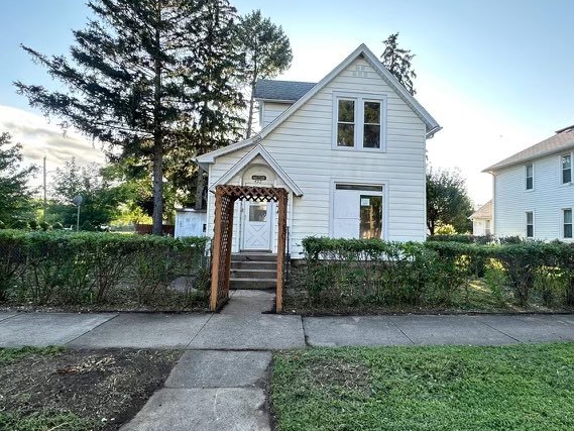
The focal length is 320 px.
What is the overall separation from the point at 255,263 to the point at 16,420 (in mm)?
6724

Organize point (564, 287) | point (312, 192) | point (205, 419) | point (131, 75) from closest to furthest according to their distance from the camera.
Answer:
point (205, 419)
point (564, 287)
point (312, 192)
point (131, 75)

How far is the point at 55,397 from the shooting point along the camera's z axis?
321cm

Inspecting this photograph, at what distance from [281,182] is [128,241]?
4.12m

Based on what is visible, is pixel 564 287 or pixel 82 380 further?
pixel 564 287

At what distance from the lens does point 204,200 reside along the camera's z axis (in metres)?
23.6

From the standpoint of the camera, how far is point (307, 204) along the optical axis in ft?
34.4

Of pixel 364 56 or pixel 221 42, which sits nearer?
pixel 364 56

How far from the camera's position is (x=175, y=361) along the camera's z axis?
4070 millimetres

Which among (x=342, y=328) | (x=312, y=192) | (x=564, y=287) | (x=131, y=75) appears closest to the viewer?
(x=342, y=328)

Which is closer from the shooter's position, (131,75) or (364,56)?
(364,56)

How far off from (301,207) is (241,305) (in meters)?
4.40

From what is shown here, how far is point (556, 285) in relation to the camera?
6.51m

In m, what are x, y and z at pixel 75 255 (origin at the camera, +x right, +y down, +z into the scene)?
(-4.00, 0.77, 6.56)

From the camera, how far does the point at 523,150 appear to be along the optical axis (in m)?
21.5

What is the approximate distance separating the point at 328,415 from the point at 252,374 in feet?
3.99

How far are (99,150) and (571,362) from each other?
828 inches

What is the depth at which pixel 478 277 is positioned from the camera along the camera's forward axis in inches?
262

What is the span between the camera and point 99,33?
1769 cm

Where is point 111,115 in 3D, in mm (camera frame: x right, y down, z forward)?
(-9098, -5267, 17758)

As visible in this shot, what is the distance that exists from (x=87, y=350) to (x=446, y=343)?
193 inches

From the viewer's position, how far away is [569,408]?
8.74 feet

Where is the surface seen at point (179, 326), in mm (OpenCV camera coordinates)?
(-1737, 1823, 5507)
